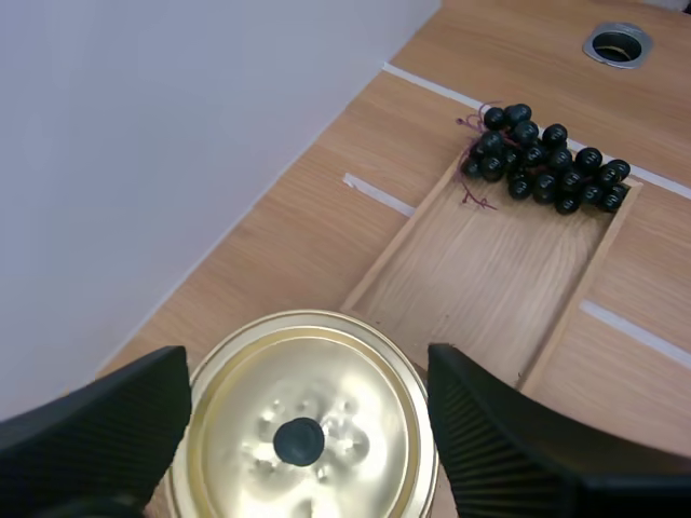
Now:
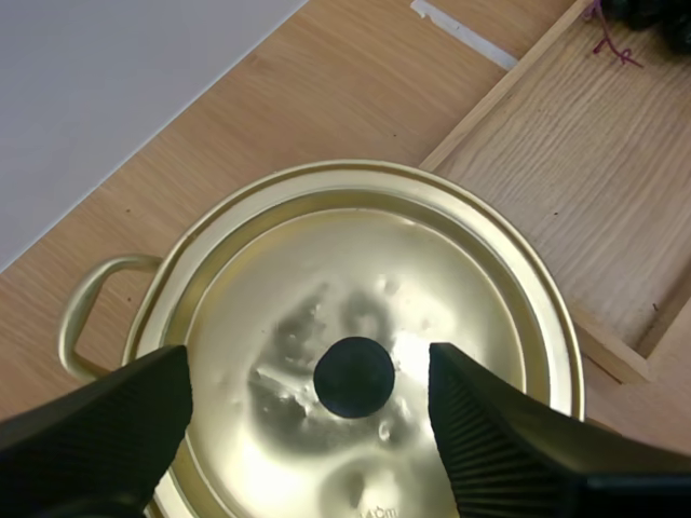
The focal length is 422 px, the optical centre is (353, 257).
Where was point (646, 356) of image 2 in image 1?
hidden
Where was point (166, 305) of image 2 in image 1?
hidden
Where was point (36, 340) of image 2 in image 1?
hidden
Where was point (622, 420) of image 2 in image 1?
hidden
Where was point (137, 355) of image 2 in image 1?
hidden
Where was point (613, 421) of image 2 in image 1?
hidden
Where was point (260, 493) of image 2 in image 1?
out of view
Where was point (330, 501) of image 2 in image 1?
out of view
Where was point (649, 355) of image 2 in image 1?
hidden
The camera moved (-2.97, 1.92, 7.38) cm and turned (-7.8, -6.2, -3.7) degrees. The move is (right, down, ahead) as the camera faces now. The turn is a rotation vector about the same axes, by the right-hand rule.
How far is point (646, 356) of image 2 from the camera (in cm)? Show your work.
Same point in image 1: hidden, so can't triangulate
Estimated depth ≈ 20.9 cm
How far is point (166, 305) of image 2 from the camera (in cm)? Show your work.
Same point in image 1: hidden, so can't triangulate
Estimated depth ≈ 16.2 cm
